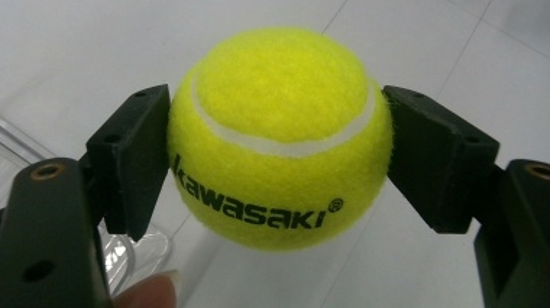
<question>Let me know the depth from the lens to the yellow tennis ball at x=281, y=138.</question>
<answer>Approximately 80 millimeters.</answer>
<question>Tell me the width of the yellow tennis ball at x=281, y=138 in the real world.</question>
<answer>Approximately 67 millimeters.</answer>
